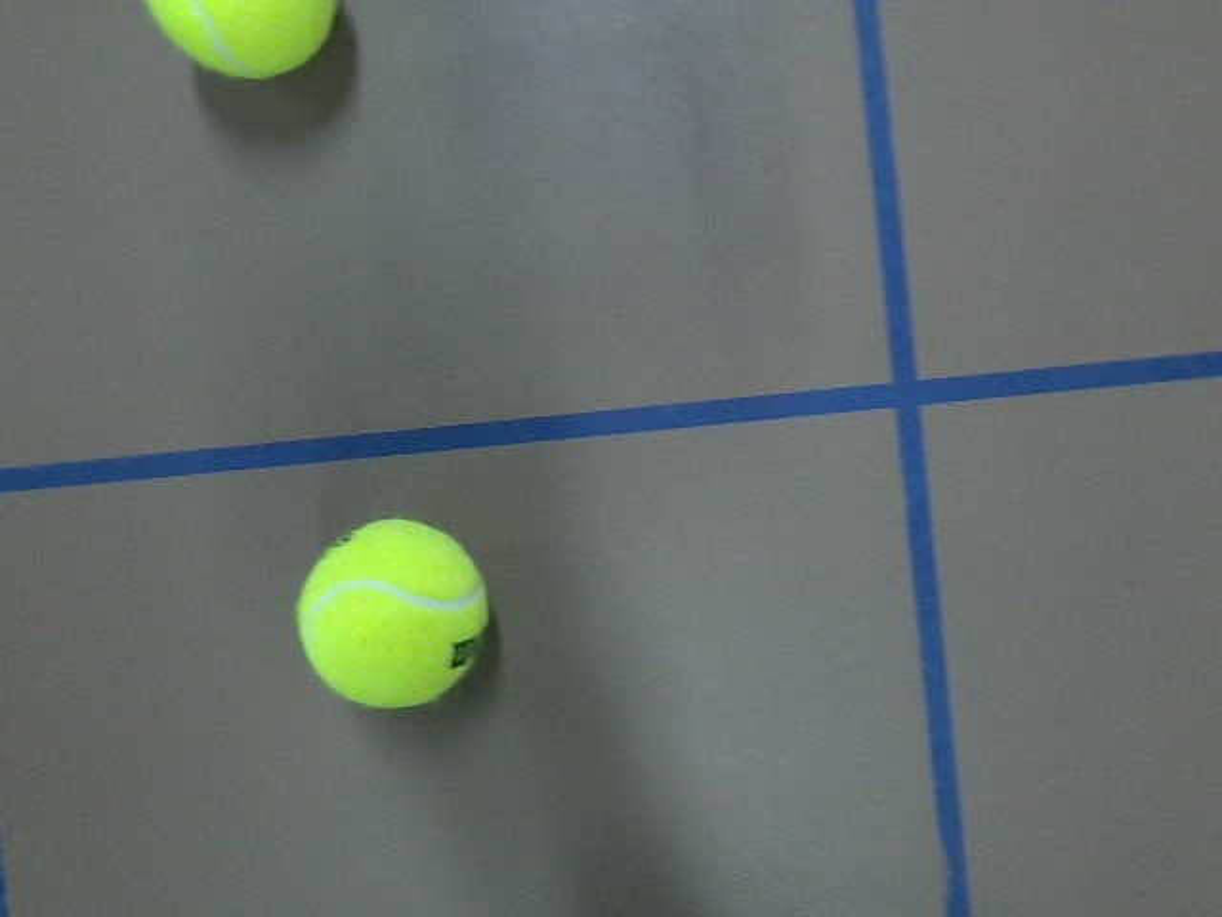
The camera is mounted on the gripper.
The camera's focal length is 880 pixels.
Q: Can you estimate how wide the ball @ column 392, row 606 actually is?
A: 6.6 centimetres
